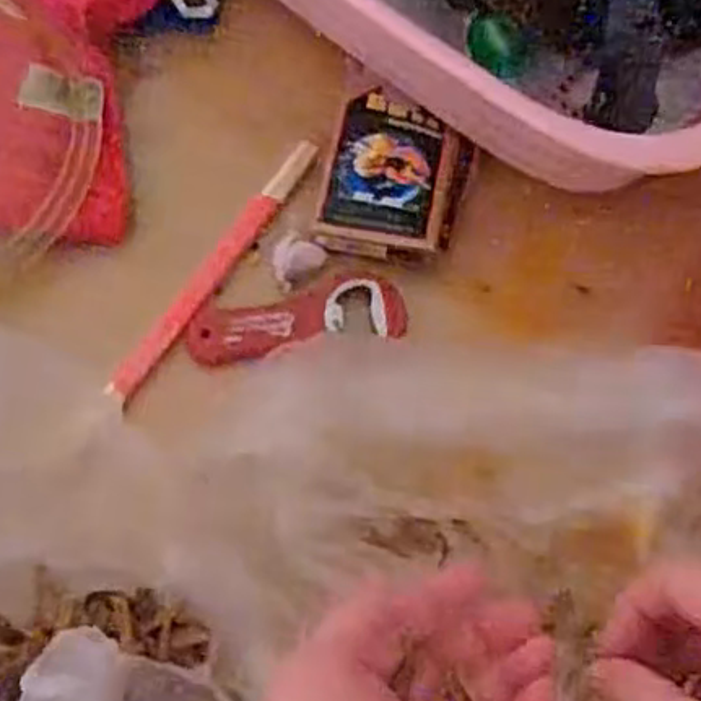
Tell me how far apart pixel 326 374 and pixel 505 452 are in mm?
87

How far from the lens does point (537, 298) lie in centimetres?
45.7

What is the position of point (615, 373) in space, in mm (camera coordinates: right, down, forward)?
(113, 10, 433)

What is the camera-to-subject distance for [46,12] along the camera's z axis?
47.3 centimetres

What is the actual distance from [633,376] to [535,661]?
0.419 feet

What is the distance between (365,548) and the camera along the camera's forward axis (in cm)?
42.3

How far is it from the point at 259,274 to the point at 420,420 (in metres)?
0.10

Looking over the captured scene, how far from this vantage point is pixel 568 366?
442 mm

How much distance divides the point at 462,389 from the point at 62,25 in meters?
0.25

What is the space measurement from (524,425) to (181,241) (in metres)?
0.20

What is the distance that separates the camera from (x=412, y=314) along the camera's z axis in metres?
0.47

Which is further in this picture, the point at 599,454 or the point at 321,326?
the point at 321,326

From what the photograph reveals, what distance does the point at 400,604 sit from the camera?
0.39 metres

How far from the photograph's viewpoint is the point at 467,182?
47.8 cm

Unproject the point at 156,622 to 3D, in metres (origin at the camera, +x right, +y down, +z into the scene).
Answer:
(-0.078, 0.110, 0.414)

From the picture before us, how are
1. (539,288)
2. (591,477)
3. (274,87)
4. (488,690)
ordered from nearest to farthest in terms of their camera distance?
(488,690)
(591,477)
(539,288)
(274,87)

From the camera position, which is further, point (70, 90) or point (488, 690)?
point (70, 90)

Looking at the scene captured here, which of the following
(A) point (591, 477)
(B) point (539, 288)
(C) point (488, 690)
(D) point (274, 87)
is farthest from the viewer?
(D) point (274, 87)

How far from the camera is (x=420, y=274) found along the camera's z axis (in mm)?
473

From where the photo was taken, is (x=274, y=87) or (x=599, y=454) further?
(x=274, y=87)

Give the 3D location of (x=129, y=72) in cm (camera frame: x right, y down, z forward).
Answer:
(-10.7, -13.4, 49.3)

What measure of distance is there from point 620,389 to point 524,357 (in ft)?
0.15

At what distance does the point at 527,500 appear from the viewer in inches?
16.63
